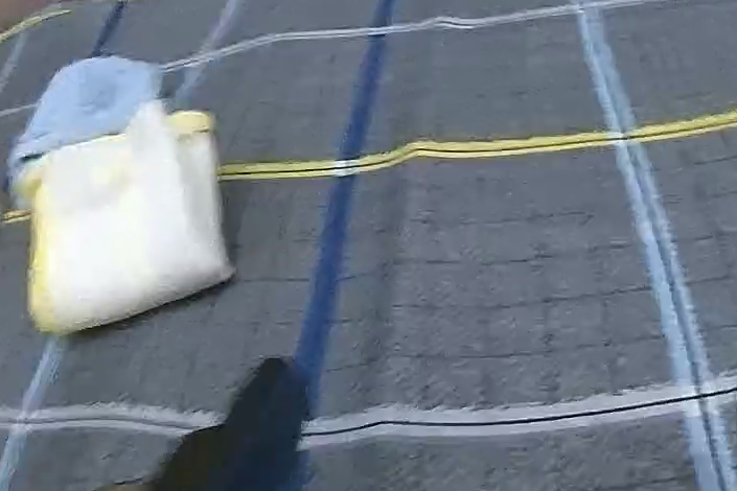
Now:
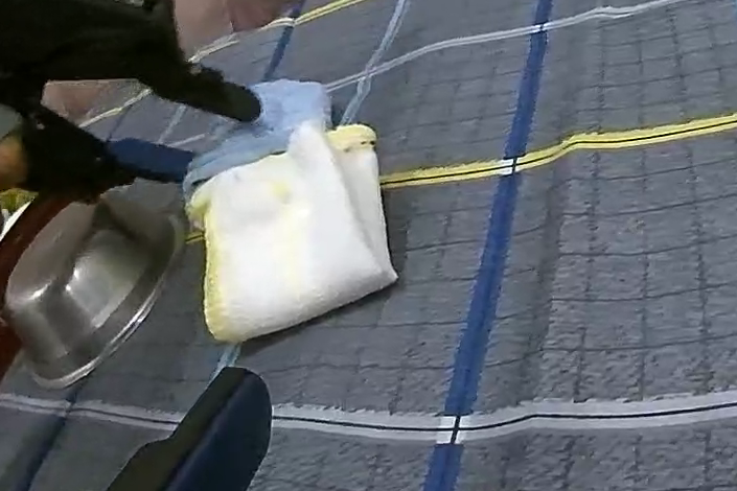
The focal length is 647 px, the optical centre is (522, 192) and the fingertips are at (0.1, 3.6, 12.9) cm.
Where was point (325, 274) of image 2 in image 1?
[162, 265]
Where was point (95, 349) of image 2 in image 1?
out of view
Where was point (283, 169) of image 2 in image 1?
[120, 151]
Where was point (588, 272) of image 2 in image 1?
[430, 279]
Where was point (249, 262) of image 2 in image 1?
[80, 248]
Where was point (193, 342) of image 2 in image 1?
[11, 332]
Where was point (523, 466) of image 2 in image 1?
[375, 473]
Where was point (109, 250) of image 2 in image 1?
out of view
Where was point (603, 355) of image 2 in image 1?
[448, 363]
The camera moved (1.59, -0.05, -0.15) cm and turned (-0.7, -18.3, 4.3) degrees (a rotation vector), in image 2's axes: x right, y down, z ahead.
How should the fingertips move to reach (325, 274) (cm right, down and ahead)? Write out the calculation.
Same point in image 1: (162, 265)
Lens distortion: too large to triangulate
Depth ≈ 20.7 cm
Right of the camera ≈ -6.6 cm
Down from the camera ≈ 2.7 cm
Offset = (right, down, depth) - fingertips = (-6.6, 2.7, 20.7) - (0.1, 3.6, 12.9) = (-6.7, -0.9, 7.8) cm
If I closed now, would that point be between the fingertips? no
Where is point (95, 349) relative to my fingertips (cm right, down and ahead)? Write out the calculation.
Same point in image 1: out of view, so can't triangulate
Depth ≈ 25.5 cm
Right of the camera ≈ -20.6 cm
Down from the camera ≈ 7.6 cm
Offset = (right, down, depth) - fingertips = (-20.6, 7.6, 25.5) - (0.1, 3.6, 12.9) = (-20.7, 4.0, 12.6) cm
If I closed now, would that point be between the fingertips? no
